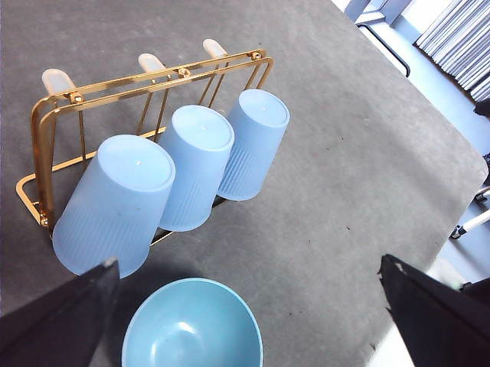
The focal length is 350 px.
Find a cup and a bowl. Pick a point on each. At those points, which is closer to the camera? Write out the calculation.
Cup: pixel (109, 219), depth ≈ 25.6 cm
Bowl: pixel (194, 323), depth ≈ 34.4 cm
Comparison: 25.6 < 34.4
Closer to the camera: cup
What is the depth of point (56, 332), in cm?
8.8
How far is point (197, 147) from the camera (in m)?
0.288
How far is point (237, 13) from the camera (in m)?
0.712
